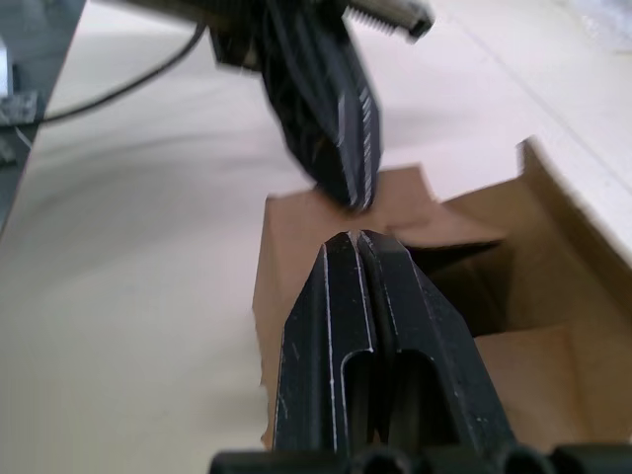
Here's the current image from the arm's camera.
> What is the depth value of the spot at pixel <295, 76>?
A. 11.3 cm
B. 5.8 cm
A
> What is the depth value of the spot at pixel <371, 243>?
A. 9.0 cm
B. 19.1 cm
A
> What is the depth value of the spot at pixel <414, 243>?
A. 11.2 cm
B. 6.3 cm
A
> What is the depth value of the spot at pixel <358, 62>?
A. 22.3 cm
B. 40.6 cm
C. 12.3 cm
C
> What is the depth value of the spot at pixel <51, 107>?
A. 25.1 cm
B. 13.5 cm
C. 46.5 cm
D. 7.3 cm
A
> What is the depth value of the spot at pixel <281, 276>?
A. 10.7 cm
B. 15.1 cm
A
